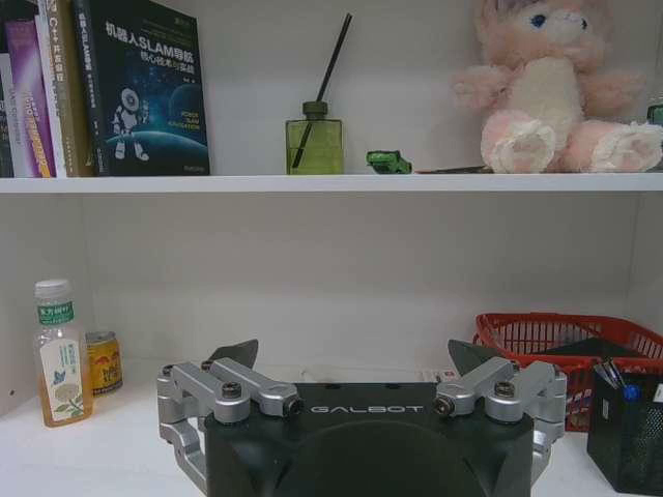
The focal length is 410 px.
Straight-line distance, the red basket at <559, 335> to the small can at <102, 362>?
0.750 meters
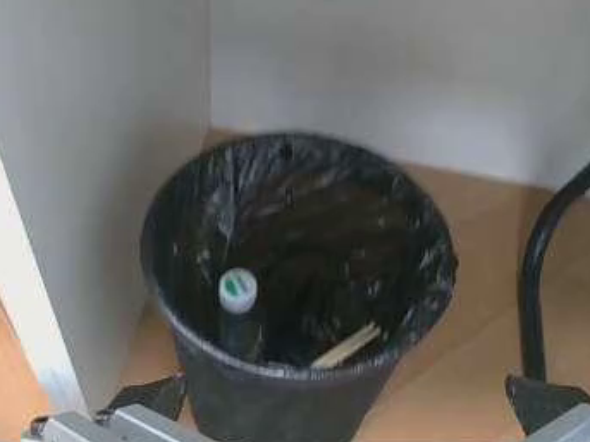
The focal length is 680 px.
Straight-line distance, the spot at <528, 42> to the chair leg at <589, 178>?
0.190 meters
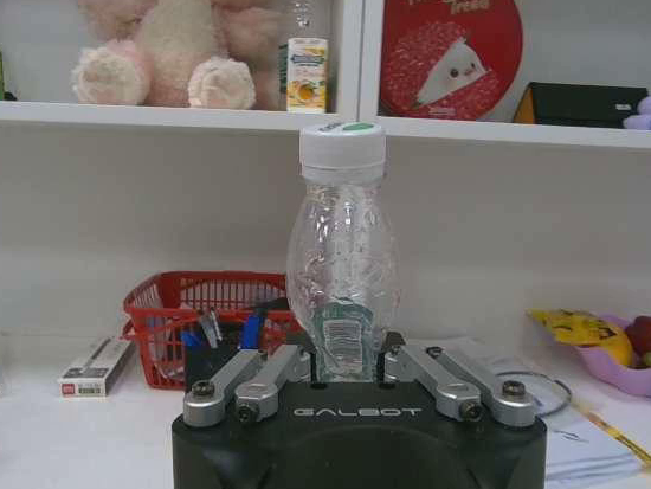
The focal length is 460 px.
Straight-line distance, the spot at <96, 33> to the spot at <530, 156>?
0.632 meters
